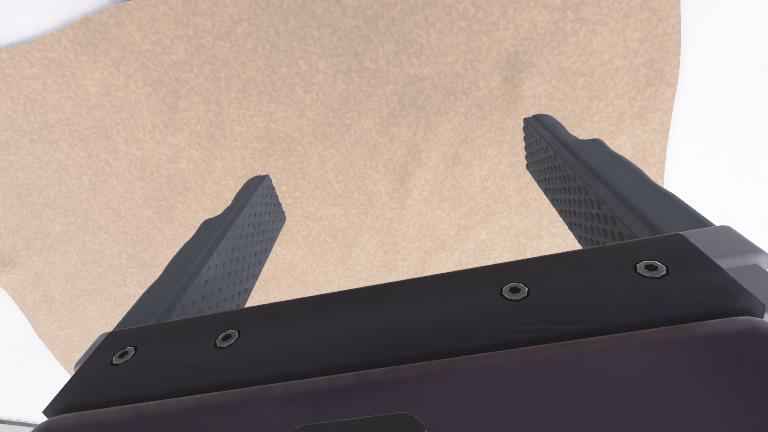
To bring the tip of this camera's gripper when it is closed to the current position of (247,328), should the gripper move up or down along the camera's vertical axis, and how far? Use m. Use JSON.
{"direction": "down", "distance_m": 0.040}

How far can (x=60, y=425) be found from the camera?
65 millimetres

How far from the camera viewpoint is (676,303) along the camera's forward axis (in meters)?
0.058

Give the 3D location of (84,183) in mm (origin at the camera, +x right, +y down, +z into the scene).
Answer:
(-222, -24, 310)

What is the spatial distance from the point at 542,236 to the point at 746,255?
24.9 cm

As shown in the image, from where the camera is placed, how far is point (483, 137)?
282 millimetres

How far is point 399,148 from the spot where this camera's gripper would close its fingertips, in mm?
107

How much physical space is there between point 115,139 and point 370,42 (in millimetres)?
190

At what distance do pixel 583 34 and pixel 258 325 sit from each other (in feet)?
0.848

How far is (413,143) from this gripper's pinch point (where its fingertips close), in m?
0.106

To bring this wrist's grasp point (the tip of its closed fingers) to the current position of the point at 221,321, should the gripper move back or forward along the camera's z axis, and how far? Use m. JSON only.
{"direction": "back", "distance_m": 0.105}

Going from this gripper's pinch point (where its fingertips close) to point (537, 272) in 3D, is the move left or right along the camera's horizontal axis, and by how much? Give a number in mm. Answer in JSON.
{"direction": "right", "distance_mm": 20}

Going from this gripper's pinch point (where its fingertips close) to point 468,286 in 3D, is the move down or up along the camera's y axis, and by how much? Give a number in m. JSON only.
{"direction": "down", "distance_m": 0.032}

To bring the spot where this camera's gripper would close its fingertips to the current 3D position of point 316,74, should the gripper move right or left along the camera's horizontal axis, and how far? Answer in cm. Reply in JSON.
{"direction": "left", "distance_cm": 4.9}

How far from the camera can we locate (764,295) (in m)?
0.069

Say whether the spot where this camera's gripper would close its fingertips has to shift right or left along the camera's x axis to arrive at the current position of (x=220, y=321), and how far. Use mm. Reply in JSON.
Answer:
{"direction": "left", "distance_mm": 37}

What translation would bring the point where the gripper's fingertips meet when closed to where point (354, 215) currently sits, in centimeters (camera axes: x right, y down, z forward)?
(-2.8, 1.9, 13.0)

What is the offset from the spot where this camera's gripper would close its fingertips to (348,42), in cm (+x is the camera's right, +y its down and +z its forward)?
(-2.7, -8.7, 7.2)

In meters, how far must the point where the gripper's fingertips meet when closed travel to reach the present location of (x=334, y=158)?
0.118

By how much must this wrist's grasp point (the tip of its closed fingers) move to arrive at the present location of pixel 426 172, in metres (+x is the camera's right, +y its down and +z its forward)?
(0.024, -0.011, 0.109)
